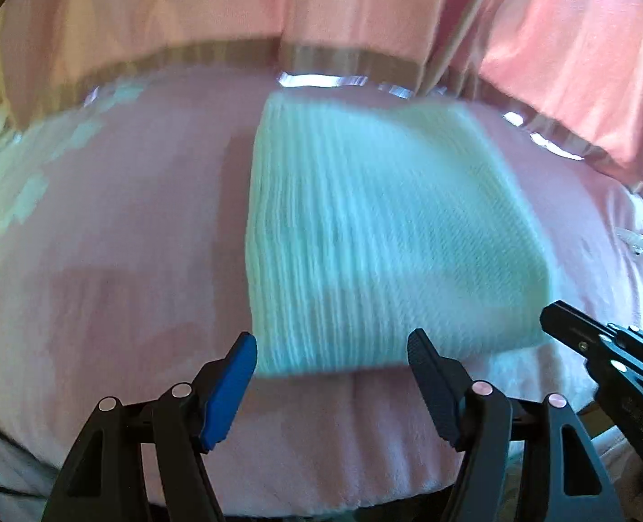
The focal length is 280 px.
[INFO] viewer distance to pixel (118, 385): 135 mm
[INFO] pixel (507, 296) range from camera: 151 mm
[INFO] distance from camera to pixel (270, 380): 159 mm
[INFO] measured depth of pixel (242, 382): 91 mm
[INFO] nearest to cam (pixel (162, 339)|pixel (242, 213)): pixel (162, 339)
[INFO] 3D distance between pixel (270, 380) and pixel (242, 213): 140 mm
